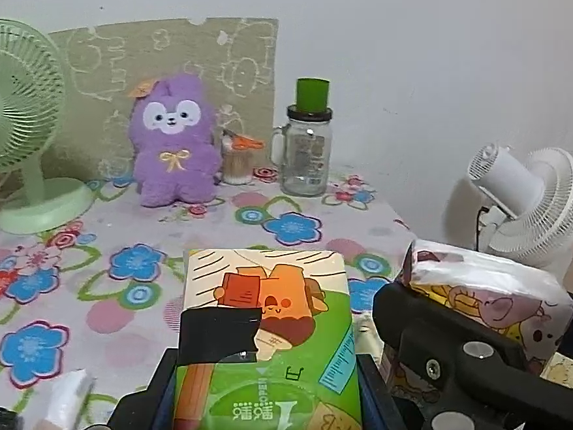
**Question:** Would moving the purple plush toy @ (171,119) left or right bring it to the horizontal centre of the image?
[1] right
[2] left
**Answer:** 1

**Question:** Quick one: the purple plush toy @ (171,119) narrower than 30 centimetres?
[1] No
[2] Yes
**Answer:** 2

